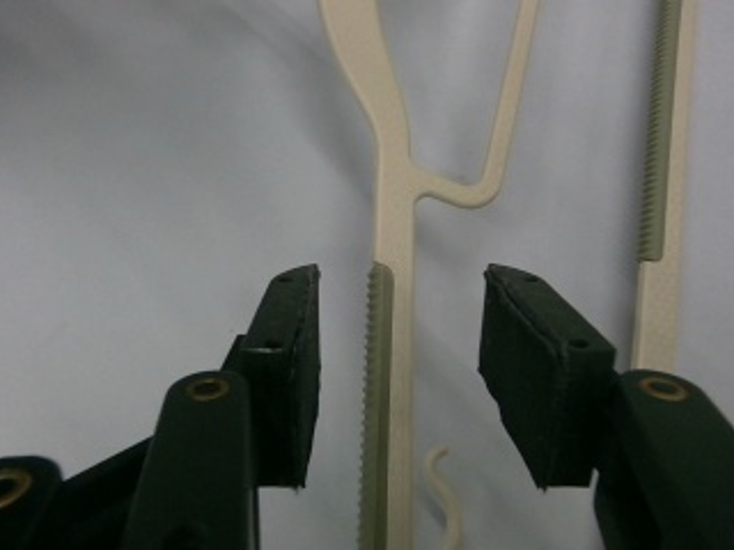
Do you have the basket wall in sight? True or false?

false

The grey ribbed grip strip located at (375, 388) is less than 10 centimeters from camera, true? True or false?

false

